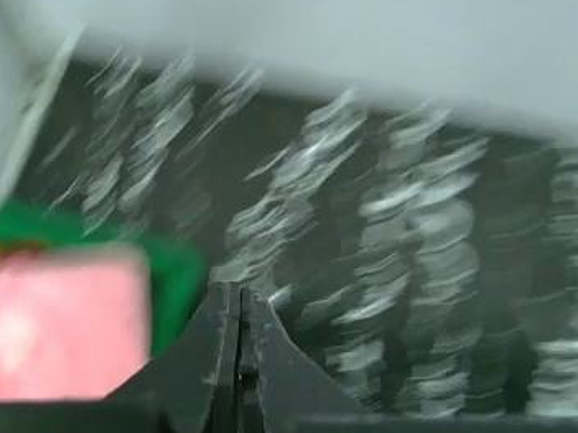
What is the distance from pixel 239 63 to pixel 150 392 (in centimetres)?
53.2

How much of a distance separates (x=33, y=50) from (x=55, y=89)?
1.93 inches

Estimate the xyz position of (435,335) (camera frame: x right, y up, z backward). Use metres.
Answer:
(0.119, -0.097, -0.530)

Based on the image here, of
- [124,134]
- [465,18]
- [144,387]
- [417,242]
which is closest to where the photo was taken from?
[144,387]

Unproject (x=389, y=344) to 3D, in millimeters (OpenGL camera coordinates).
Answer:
(81, -104, -527)

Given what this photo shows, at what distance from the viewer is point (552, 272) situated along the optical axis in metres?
0.55

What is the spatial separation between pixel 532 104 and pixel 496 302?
171 mm

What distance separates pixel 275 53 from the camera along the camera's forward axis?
1.849 ft

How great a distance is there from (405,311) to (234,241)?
157 mm

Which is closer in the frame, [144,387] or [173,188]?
[144,387]

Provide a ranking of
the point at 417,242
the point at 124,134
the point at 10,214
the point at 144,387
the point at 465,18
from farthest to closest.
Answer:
the point at 124,134 → the point at 417,242 → the point at 10,214 → the point at 465,18 → the point at 144,387

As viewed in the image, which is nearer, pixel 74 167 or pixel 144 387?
pixel 144 387

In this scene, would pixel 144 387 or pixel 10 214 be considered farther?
pixel 10 214

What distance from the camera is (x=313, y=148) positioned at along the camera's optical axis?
0.60 meters

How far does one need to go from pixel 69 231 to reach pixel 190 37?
0.20 metres

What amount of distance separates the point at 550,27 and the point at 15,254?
1.444ft

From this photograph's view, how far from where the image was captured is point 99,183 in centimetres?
58.0

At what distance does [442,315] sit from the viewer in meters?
0.54

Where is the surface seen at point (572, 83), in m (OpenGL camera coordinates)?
(0.224, 0.106, -0.521)

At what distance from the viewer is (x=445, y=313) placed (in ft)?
1.76

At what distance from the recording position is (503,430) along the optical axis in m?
0.03

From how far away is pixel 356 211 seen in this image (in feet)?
1.88

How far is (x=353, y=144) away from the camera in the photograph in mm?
598
